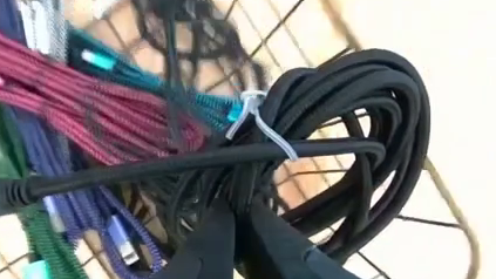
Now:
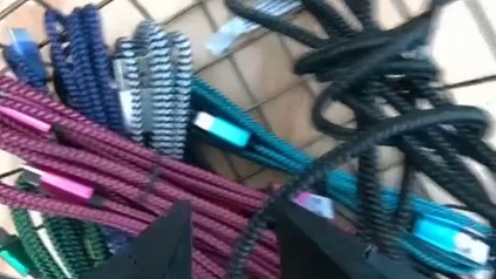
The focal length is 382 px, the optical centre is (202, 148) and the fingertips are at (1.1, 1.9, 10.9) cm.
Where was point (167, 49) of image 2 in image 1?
[53, 1]
